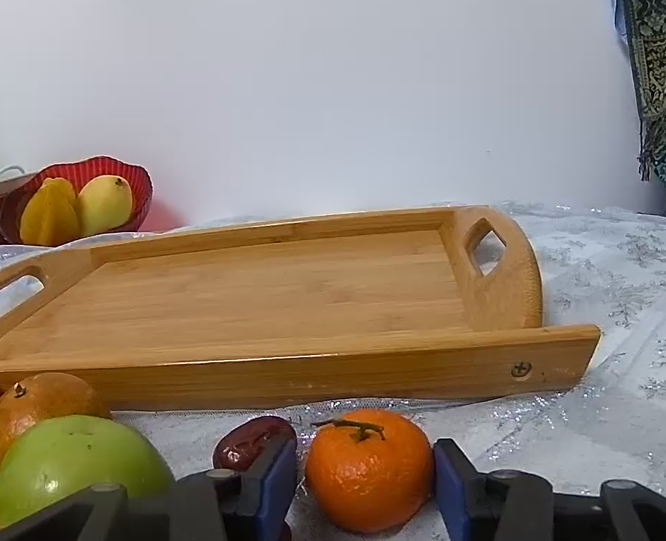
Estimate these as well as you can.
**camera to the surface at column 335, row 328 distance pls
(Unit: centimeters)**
26.0 cm

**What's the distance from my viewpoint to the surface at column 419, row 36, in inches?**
27.4 in

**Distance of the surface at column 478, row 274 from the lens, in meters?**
0.291 m

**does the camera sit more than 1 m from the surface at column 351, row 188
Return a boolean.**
False

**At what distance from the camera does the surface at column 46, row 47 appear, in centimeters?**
74.6 cm

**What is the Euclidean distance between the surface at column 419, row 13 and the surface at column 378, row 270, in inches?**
20.1 in

